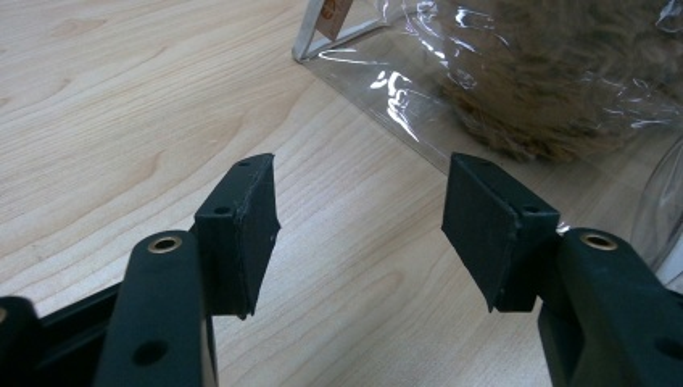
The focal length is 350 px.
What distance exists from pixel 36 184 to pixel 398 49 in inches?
9.56

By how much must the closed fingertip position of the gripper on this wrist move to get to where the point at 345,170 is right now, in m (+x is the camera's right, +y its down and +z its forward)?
(-0.003, -0.008, 0.082)

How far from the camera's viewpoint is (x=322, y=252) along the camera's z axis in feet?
0.521

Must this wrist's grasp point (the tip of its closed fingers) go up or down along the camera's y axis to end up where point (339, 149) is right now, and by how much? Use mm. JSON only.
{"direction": "up", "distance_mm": 21}

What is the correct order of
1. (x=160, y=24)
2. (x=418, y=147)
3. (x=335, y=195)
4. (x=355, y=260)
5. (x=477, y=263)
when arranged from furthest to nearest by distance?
(x=160, y=24) > (x=418, y=147) > (x=335, y=195) > (x=355, y=260) > (x=477, y=263)

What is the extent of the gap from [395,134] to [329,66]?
79 mm

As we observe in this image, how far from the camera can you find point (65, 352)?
62 mm

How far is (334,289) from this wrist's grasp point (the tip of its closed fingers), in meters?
0.061

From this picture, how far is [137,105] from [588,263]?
0.769 ft

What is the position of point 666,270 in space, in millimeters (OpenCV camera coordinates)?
(154, 36, 164)

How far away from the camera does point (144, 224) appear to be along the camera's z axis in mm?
162

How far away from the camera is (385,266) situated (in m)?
0.156

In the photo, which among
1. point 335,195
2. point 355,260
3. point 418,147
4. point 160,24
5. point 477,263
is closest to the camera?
point 477,263

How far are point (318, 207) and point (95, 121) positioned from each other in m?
0.142

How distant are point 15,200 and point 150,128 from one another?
0.070m

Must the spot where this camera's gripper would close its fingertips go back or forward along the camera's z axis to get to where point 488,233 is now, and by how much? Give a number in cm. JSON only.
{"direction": "back", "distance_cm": 2.1}

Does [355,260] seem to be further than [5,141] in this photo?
No

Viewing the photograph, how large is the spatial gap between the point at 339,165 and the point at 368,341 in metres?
0.092

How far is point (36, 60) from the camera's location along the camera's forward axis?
232mm

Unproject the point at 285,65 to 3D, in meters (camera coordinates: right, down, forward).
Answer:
(-0.039, -0.091, 0.247)

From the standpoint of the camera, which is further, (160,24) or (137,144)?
(160,24)

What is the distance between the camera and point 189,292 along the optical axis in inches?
2.40

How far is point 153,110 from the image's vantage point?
210 millimetres

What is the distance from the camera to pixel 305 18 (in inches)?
9.11

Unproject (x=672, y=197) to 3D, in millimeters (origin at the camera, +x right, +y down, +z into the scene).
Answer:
(183, 2, 192)

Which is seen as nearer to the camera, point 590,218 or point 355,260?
point 355,260

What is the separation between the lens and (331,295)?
0.147m
